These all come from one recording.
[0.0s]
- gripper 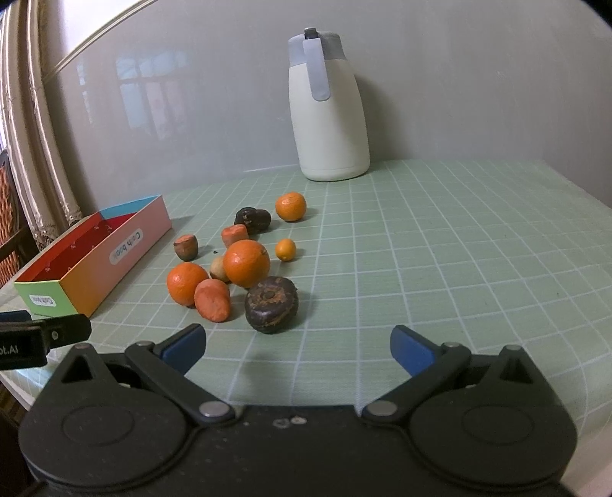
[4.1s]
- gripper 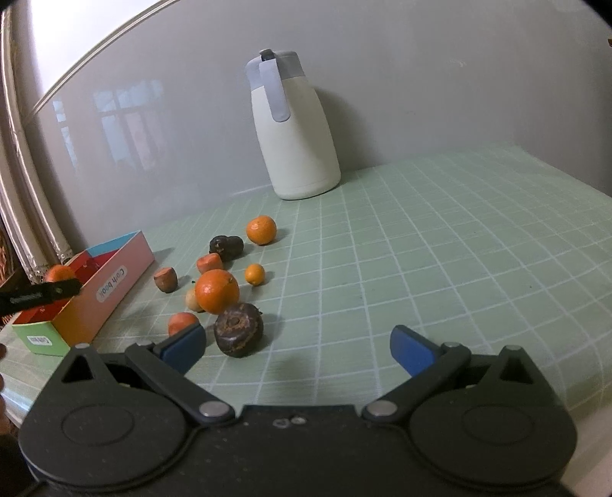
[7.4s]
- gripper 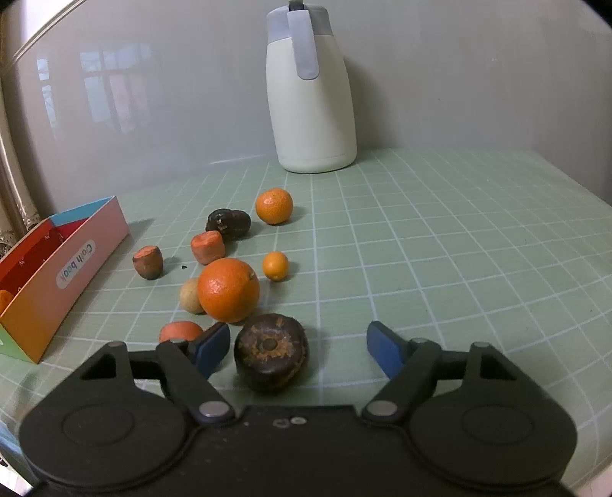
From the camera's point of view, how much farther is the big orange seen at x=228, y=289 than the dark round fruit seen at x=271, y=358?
About 3.2 centimeters.
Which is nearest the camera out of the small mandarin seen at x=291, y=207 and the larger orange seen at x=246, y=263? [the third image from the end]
The larger orange.
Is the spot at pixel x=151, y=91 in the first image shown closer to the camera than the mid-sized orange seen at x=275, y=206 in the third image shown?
No.
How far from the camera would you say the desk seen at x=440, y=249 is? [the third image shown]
About 21.7 centimeters.
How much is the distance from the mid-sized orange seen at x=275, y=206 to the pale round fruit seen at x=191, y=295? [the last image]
About 12.6 centimeters.
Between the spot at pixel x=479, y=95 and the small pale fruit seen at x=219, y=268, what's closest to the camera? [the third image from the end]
The small pale fruit seen at x=219, y=268.
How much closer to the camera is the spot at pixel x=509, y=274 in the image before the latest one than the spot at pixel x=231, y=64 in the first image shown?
29.5 centimeters.
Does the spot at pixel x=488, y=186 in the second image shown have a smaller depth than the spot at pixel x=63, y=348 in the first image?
No.
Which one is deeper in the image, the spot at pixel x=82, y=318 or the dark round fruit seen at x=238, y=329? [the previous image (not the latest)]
The spot at pixel x=82, y=318.
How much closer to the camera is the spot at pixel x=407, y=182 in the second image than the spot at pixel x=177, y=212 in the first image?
6.4 centimeters.
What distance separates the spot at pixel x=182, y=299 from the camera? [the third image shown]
About 18.6 centimeters.
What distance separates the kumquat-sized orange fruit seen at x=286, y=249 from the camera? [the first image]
About 27.0 centimeters.
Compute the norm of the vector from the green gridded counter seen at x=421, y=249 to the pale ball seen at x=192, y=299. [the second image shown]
About 22.6 centimeters.
